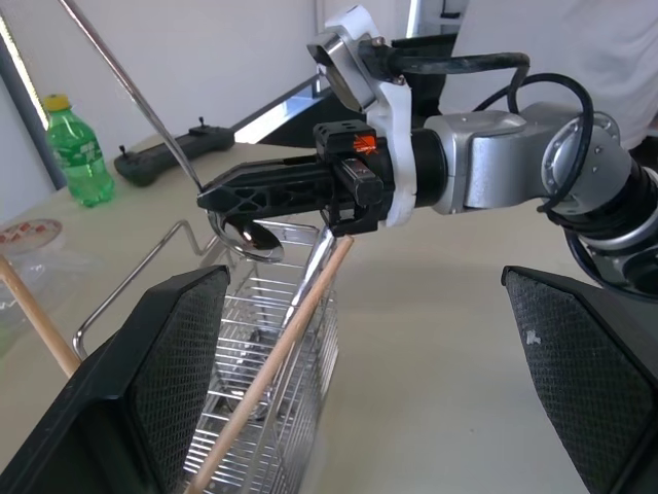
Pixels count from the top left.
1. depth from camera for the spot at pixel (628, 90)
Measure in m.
0.689 m
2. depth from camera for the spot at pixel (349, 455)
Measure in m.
0.299 m
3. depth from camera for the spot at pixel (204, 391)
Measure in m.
0.083 m
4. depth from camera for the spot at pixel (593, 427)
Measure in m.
0.070 m
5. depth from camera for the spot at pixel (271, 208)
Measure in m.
0.223 m
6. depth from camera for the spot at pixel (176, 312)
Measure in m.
0.071 m
